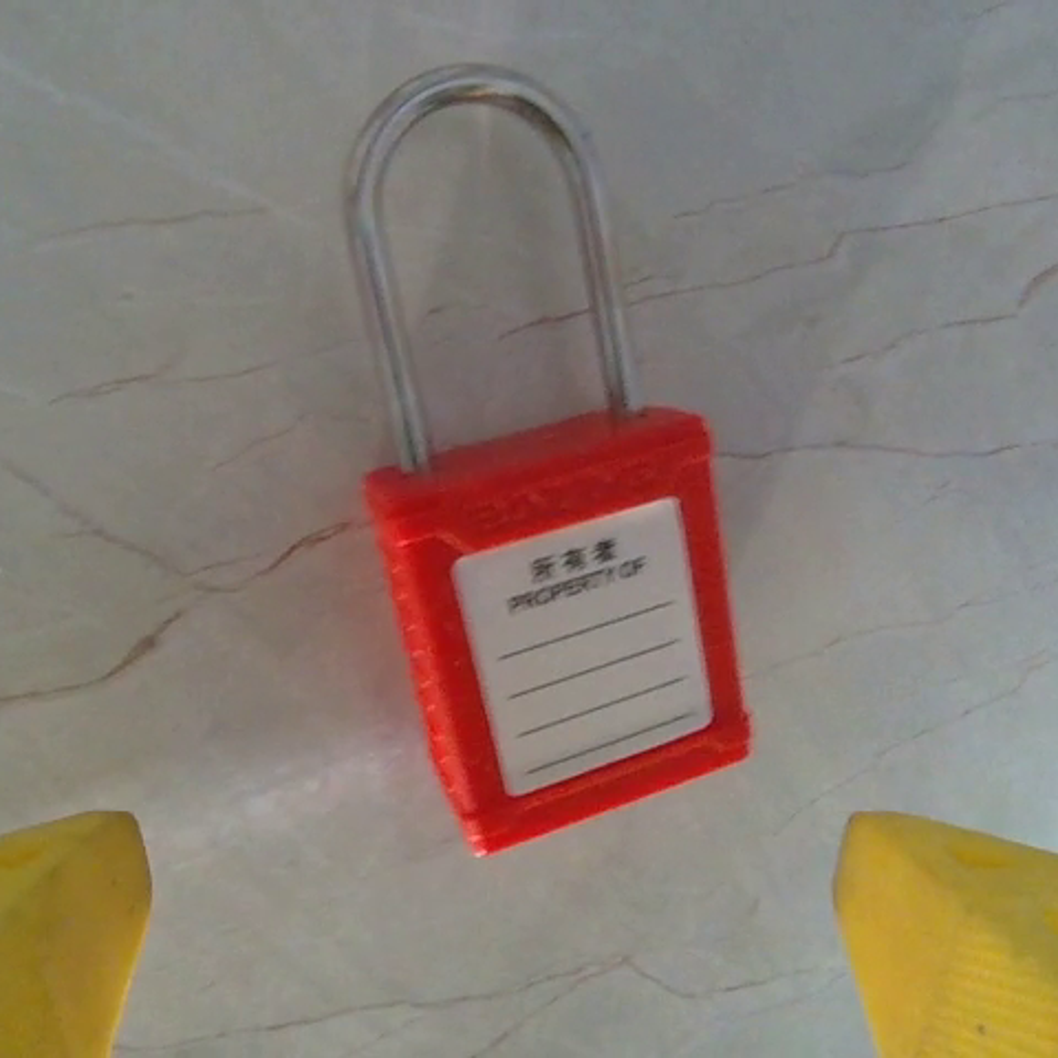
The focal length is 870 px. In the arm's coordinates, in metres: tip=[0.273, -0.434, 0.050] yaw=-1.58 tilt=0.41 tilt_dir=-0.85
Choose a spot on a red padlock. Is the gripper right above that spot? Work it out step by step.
Red padlock: at (558, 629)
Going straight down, the gripper lands at: (469, 821)
Offset right in the image ~ 0.011 m
Offset up in the image ~ 0.023 m
Image right, in the arm's axes = (cos(yaw), sin(yaw)) = (cos(-1.58), sin(-1.58)) = (-0.009, -1.000)
Image up, in the arm's axes = (-sin(yaw), cos(yaw)) = (1.000, -0.009)
Move = offset right * image right + offset up * image up = 0.011 * (-0.009, -1.000) + 0.023 * (1.000, -0.009) = (0.023, -0.011) m
Goal = tip + move = (0.273, -0.434) + (0.023, -0.011) = (0.296, -0.445) m
Length of the move = sqrt(0.023**2 + (-0.011)**2) = 0.025 m
Lined up (within 0.02 m)? 0.025 >= 0.02, so no
